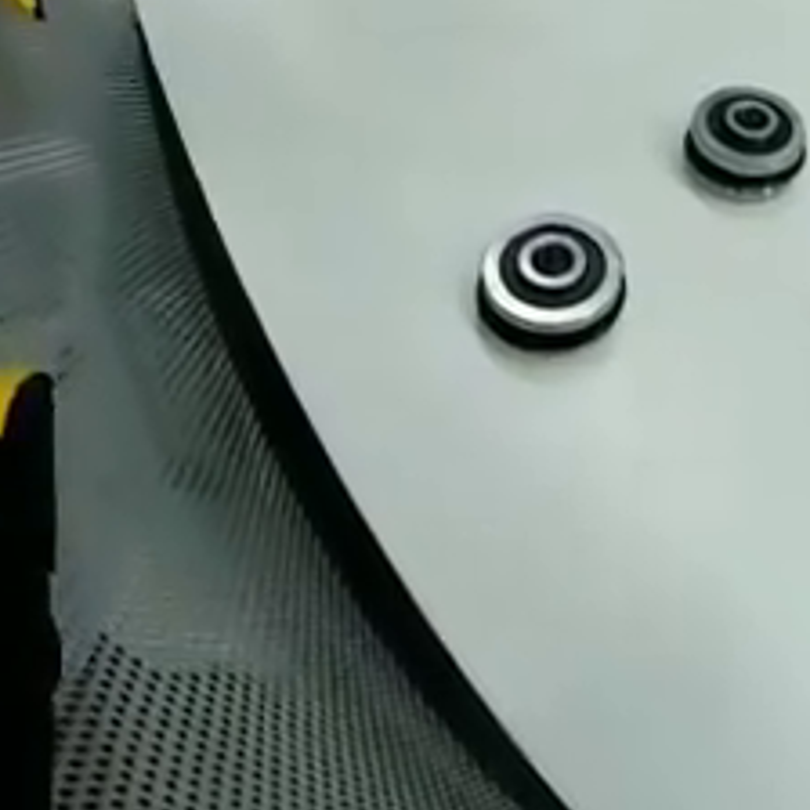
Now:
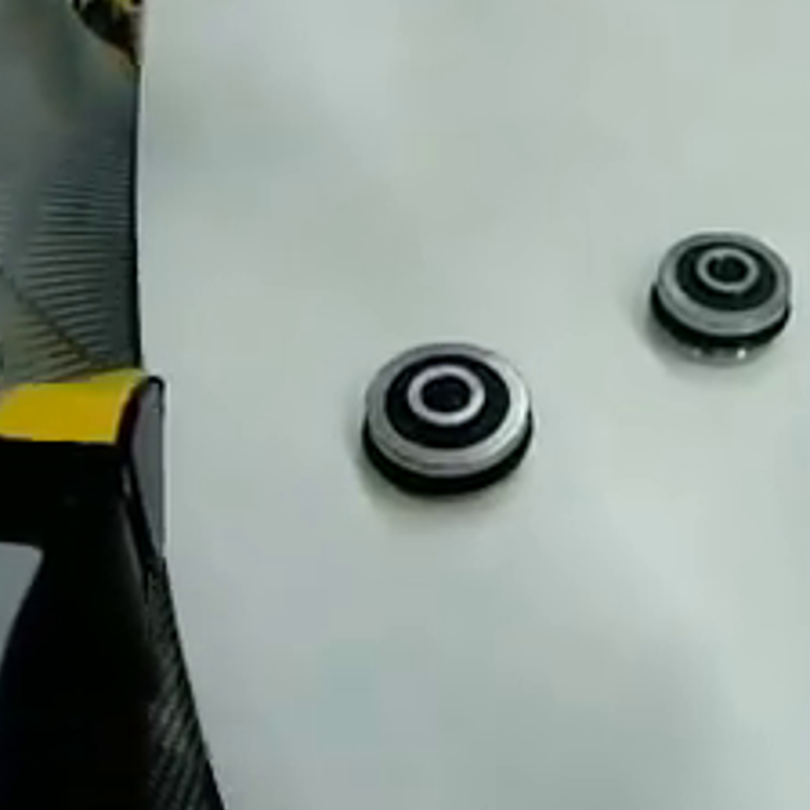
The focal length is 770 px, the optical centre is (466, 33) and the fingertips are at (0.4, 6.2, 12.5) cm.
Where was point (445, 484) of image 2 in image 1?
[560, 339]
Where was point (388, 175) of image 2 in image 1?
[417, 65]
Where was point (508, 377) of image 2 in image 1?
[599, 239]
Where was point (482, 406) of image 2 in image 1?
[584, 268]
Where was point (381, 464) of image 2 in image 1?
[500, 328]
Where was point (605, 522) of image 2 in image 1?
[699, 371]
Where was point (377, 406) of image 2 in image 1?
[492, 276]
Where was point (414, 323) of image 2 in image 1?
[489, 196]
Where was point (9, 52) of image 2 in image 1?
out of view
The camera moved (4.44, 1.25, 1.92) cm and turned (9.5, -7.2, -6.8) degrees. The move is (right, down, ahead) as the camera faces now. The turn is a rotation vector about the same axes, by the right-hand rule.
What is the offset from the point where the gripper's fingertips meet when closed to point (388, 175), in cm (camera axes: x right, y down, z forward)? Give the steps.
In image 1: (417, 65)
Lens distortion: small
Without the rotation = (417, 65) rotated by (-9.5, 7.2, 6.8) degrees = (503, 194)
Shift in x = 503 - 388 = 115 px
Pixels from centre = 503 - 466 = 37 px
Depth = (focal length * move right - pixels from centre * move ahead) / shift = (770 * 4.44 - 37 * 1.92) / 115 = (3418.8 - 71.04) / 115 = 3347.76 / 115 = 29.1 cm
Right of the camera = (x - centre x) * depth / focal length = (388 - 466) * 29.1 / 770 = -2.9 cm
Down from the camera = (y - centre y) * depth / focal length = (175 - 33) * 29.1 / 770 = 5.4 cm
Offset = (right, down, depth) - fingertips = (-2.9, 5.4, 29.1) - (0.4, 6.2, 12.5) = (-3.3, -0.8, 16.6) cm
Between the fingers? no
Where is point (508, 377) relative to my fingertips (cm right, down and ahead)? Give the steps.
In image 1: (599, 239)
Lens distortion: noticeable, but triangulation still works here
Without the rotation = (599, 239) rotated by (-9.5, 7.2, 6.8) degrees = (677, 414)
Shift in x = 677 - 508 = 169 px
Pixels from centre = 677 - 466 = 211 px
Depth = (focal length * move right - pixels from centre * move ahead) / shift = (770 * 4.44 - 211 * 1.92) / 169 = (3418.8 - 405.12) / 169 = 3013.68 / 169 = 17.8 cm
Right of the camera ~ 1.0 cm
Down from the camera ~ 8.6 cm
Offset = (right, down, depth) - fingertips = (1.0, 8.6, 17.8) - (0.4, 6.2, 12.5) = (0.6, 2.4, 5.3) cm
Between the fingers? no
